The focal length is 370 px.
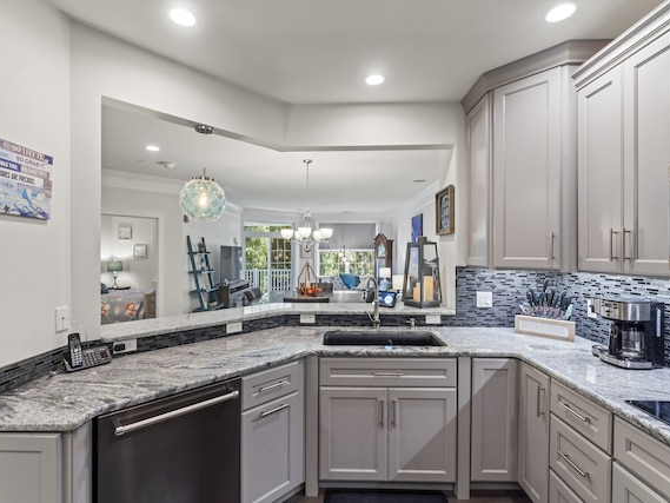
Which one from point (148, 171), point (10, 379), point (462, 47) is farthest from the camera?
point (148, 171)

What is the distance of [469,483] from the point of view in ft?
7.14

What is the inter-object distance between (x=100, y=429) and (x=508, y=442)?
207cm

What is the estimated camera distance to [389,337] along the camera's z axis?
256cm

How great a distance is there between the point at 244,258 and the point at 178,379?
8033mm

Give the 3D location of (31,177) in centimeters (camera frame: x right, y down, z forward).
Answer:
(-127, -31, 150)

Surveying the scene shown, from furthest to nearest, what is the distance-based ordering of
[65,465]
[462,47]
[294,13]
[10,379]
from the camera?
[462,47], [294,13], [10,379], [65,465]

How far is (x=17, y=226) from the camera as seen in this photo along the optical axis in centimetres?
145

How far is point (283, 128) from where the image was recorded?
2743 mm

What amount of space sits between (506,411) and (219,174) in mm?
4442

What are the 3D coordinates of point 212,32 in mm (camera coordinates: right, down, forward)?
(-626, -1117, 1855)

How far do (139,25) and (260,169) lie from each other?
2.98 meters

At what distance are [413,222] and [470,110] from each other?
5097 millimetres

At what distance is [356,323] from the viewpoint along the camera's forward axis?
9.03 ft

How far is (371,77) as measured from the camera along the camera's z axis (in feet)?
7.65

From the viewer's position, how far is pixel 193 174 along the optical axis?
513cm

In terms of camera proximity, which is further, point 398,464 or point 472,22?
point 398,464

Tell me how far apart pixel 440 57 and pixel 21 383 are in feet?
8.50

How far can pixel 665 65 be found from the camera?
1.49 metres

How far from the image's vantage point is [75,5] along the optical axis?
64.8 inches

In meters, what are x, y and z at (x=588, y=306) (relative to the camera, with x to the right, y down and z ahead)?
(1.59, 0.35, 2.32)

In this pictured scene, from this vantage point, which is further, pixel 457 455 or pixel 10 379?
pixel 457 455
